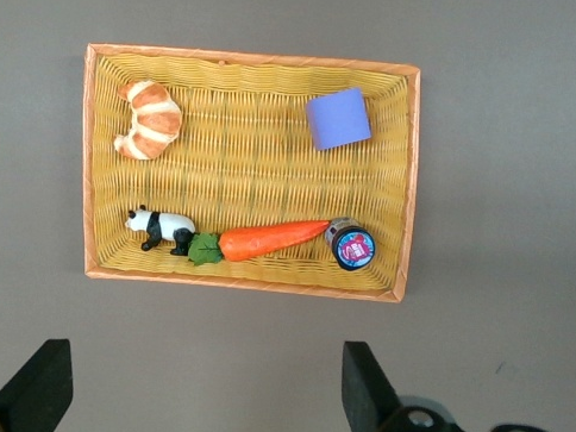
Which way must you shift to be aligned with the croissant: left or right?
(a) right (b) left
b

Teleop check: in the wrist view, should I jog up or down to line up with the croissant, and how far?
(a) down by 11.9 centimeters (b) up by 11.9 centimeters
b

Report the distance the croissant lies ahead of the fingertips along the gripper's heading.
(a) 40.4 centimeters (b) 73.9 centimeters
a

